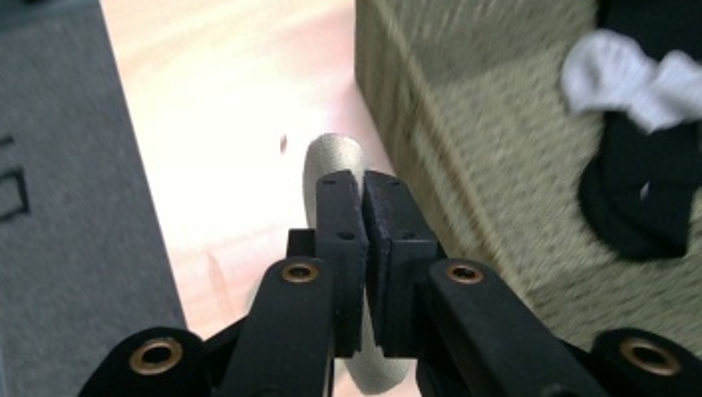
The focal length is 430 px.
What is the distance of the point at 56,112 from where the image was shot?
104.6 centimetres

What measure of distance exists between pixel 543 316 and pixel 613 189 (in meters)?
0.10

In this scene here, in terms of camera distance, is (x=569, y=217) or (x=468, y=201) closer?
(x=468, y=201)

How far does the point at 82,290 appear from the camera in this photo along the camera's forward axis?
0.94m

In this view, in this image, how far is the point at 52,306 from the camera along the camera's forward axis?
3.039 feet

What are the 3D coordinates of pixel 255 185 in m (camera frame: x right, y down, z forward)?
(-0.076, -0.010, 0.338)

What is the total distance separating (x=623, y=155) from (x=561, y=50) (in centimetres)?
10.0

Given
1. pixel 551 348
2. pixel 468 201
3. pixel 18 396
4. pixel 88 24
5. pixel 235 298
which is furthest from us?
pixel 88 24

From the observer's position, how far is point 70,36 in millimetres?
1101

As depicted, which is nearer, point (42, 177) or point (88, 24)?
point (42, 177)

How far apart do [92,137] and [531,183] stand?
3.448 ft

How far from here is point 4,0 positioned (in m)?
1.11

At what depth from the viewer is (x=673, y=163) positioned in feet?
1.06

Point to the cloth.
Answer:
(335, 163)

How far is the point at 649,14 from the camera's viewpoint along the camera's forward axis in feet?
1.18

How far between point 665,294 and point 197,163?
357mm

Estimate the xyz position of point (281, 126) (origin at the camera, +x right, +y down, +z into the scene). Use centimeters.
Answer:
(-5.7, -5.9, 35.0)

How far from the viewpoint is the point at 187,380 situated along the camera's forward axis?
5.5cm
